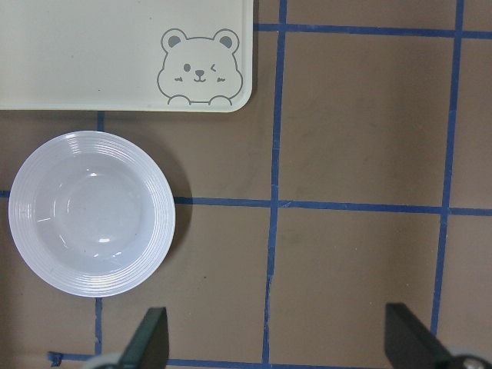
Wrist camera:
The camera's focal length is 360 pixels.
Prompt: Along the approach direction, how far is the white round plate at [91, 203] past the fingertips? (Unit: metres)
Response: 0.339

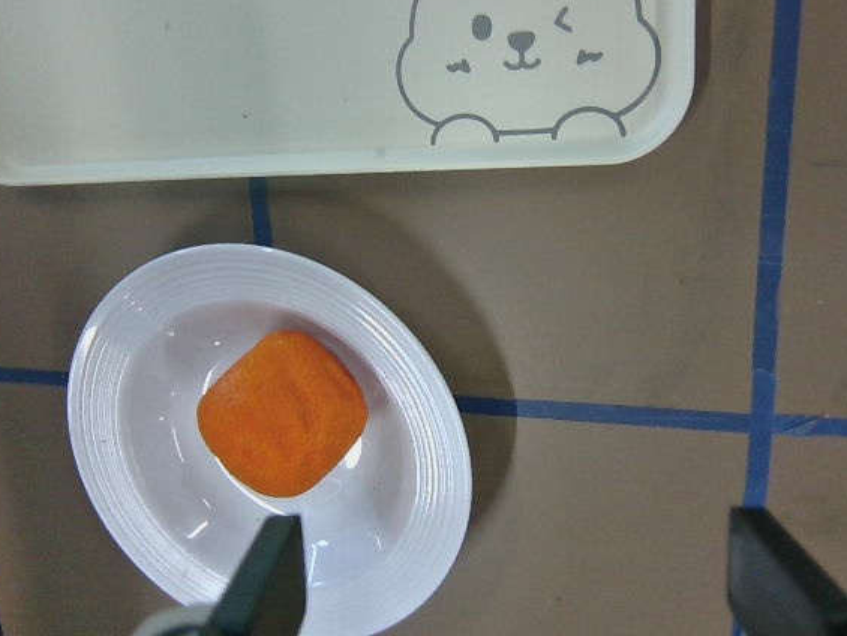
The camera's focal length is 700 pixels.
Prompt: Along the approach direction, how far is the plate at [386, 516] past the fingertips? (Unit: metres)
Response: 0.195

